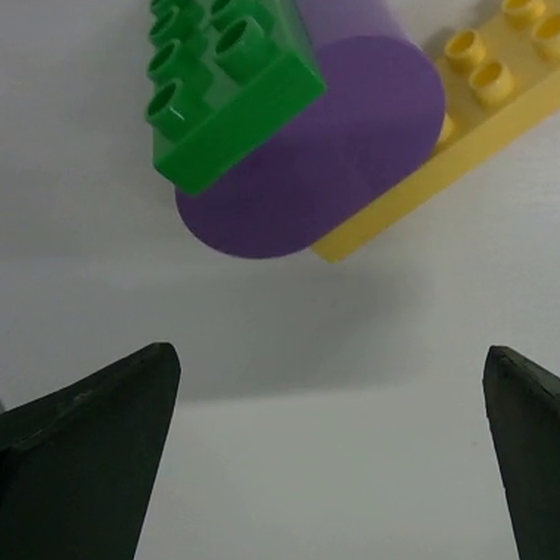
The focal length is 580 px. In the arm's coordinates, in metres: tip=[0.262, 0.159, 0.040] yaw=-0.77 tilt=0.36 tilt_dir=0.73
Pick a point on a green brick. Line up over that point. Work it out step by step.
Green brick: at (236, 58)
Spot straight below the gripper: (329, 277)
Offset right in the picture: about -0.012 m
Offset up in the picture: about 0.076 m
Picture right, in the arm's axes = (cos(yaw), sin(yaw)) = (cos(-0.77), sin(-0.77)) = (0.718, -0.696)
Picture up, in the arm's axes = (-sin(yaw), cos(yaw)) = (0.696, 0.718)
Move = offset right * picture right + offset up * picture up = -0.012 * (0.718, -0.696) + 0.076 * (0.696, 0.718) = (0.044, 0.063) m
Goal = tip + move = (0.262, 0.159) + (0.044, 0.063) = (0.306, 0.222) m
Distance to move = sqrt(0.044^2 + 0.063^2) = 0.077 m
Already lined up (within 0.02 m)? 0.077 >= 0.02, so no
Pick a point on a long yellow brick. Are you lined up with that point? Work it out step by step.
Long yellow brick: at (523, 81)
Spot straight below the gripper: (329, 277)
Offset right in the picture: about 0.045 m
Offset up in the picture: about 0.066 m
Picture right, in the arm's axes = (cos(yaw), sin(yaw)) = (cos(-0.77), sin(-0.77)) = (0.718, -0.696)
Picture up, in the arm's axes = (-sin(yaw), cos(yaw)) = (0.696, 0.718)
Move = offset right * picture right + offset up * picture up = 0.045 * (0.718, -0.696) + 0.066 * (0.696, 0.718) = (0.078, 0.016) m
Goal = tip + move = (0.262, 0.159) + (0.078, 0.016) = (0.340, 0.175) m
Distance to move = sqrt(0.078^2 + 0.016^2) = 0.080 m
Lined up (within 0.02 m)? 0.080 >= 0.02, so no
